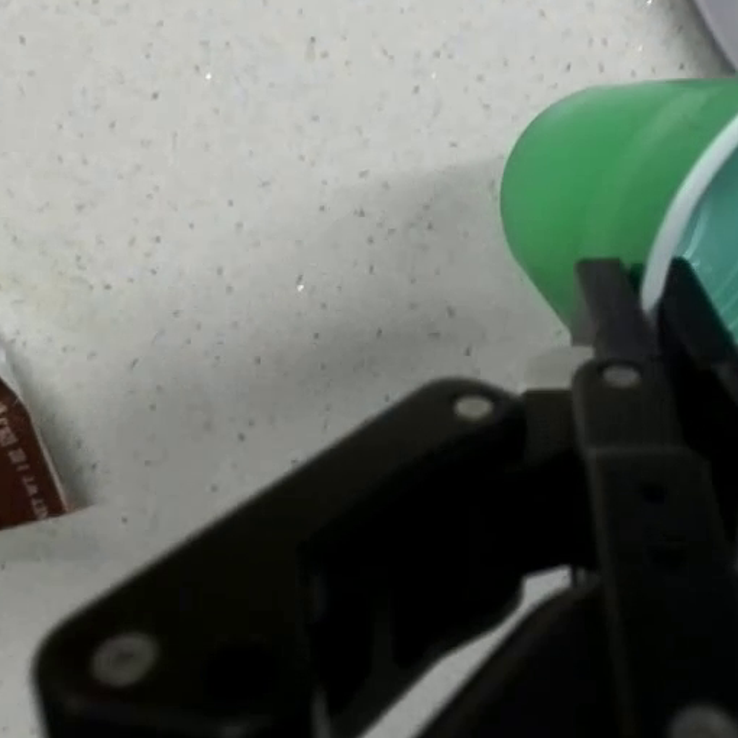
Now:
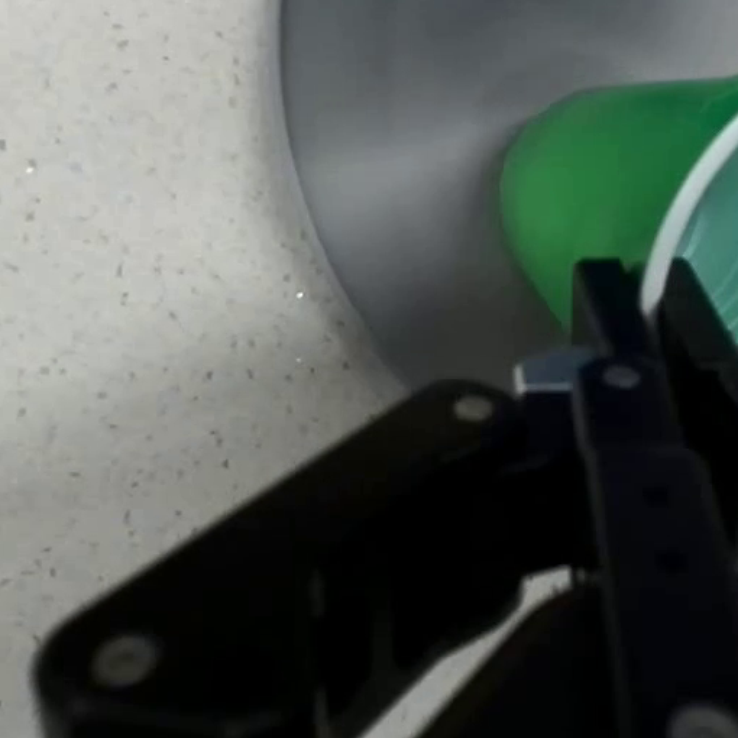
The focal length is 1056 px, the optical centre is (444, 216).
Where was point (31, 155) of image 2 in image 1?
out of view
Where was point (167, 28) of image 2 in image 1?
out of view
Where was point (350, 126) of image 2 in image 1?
out of view
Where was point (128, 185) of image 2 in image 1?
out of view
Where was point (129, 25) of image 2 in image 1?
out of view
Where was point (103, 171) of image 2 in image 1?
out of view
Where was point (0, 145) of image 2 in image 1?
out of view
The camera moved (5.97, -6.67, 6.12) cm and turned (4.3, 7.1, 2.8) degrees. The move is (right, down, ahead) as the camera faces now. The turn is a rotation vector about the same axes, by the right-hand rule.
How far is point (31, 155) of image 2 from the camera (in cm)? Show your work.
Match in image 1: out of view, so can't triangulate
Estimated depth ≈ 27.4 cm
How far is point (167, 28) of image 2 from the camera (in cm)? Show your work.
Match in image 1: out of view, so can't triangulate
Estimated depth ≈ 27.5 cm
